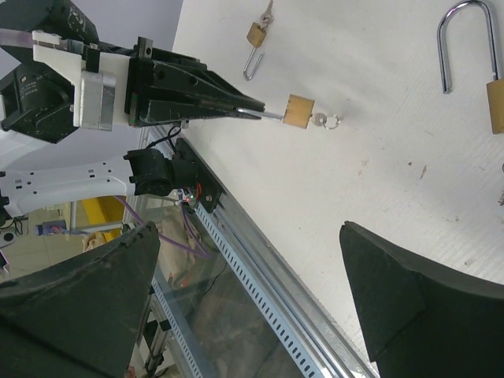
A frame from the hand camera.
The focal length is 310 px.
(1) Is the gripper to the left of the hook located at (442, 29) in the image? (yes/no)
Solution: yes
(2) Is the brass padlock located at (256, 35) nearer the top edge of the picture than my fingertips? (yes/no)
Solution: Yes.
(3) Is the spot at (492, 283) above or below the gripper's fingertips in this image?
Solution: The spot at (492, 283) appears below the gripper's fingertips in the image.
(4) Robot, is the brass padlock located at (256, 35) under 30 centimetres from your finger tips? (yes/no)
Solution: no
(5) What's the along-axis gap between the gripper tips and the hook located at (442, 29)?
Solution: For the fingertips to be even with the hook located at (442, 29), the arm must advance 9.0 inches.
